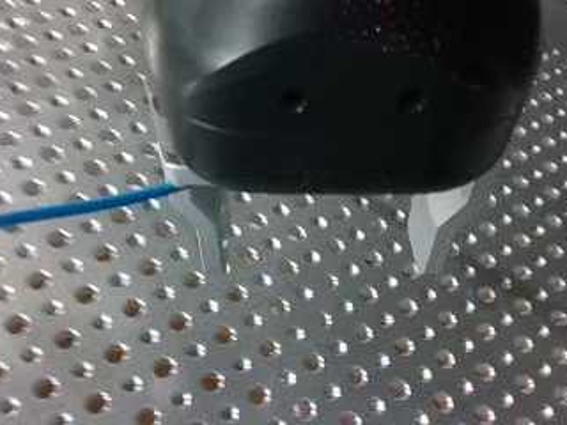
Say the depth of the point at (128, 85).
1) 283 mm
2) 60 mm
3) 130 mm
1) 283 mm
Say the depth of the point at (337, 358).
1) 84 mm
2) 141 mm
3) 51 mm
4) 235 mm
4) 235 mm
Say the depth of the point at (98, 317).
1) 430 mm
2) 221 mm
2) 221 mm
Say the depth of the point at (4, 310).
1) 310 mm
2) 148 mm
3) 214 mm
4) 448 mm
3) 214 mm
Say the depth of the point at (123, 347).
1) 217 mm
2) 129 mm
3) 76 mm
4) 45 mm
1) 217 mm
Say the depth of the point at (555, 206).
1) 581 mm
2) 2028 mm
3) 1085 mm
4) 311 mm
4) 311 mm
